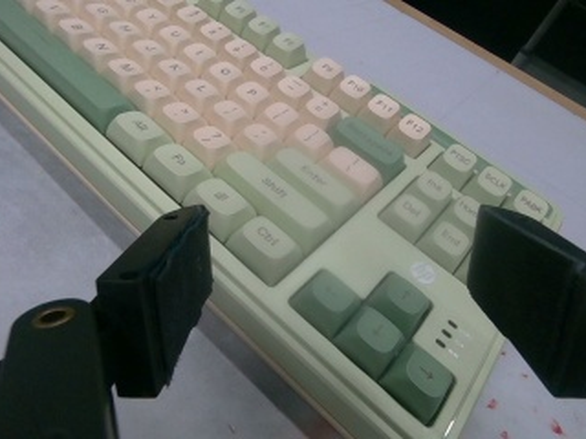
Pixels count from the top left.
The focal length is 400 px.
Can you tell how far the arrow keys seen at (374,330) is from the camera, in mm? Answer in JSON.
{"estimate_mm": 126}
Would the Ctrl key seen at (264,240) make it through a 9 millimetres-wide passage? Answer in JSON.
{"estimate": false}
Calculate the distance from the Ctrl key seen at (264,240) to the arrow keys seen at (374,330). I need it in mm. Answer in JSON.
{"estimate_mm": 47}
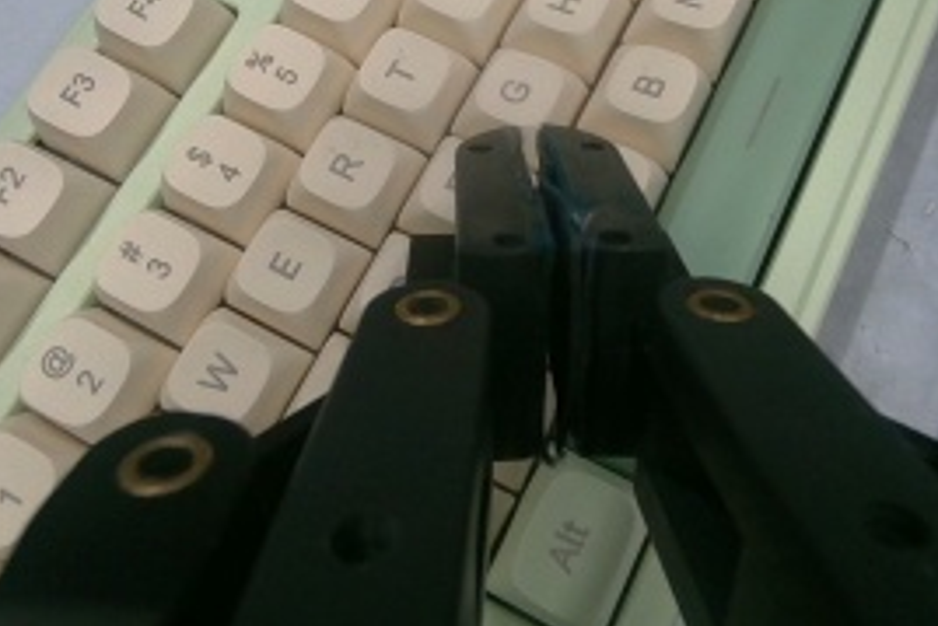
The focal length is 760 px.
Can you tell how far the cream keys seen at (404,85) is from the camera, in mm? Answer in JSON.
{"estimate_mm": 126}
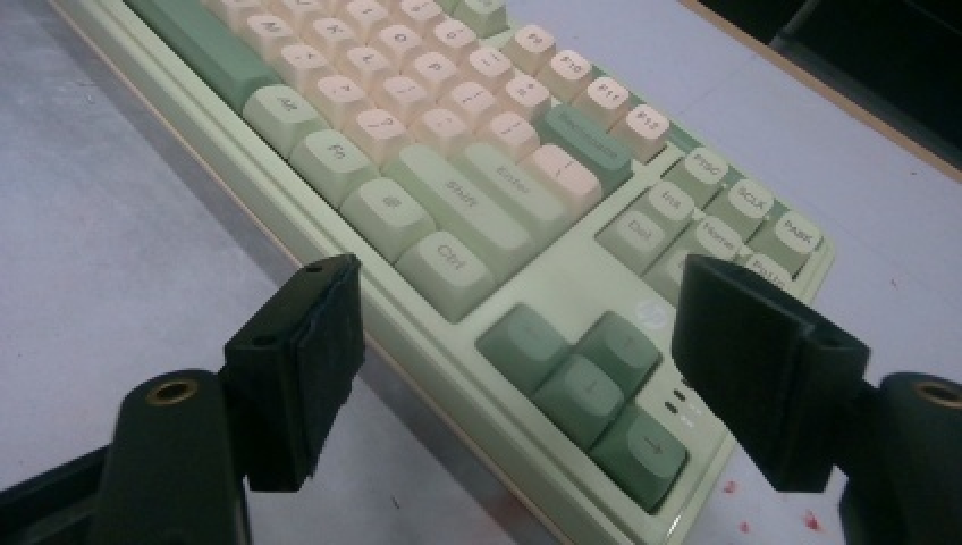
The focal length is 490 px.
Can you tell how far the Ctrl key seen at (448,273) is from the camera, in mm? Answer in JSON.
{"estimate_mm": 128}
